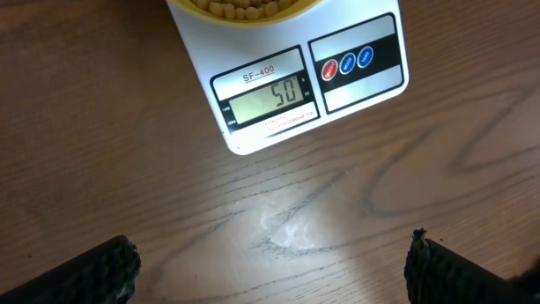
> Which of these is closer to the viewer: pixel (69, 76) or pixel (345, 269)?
Pixel (69, 76).
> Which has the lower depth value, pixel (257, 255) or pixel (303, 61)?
Pixel (303, 61).
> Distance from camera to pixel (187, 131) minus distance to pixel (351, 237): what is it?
-4.1 cm.
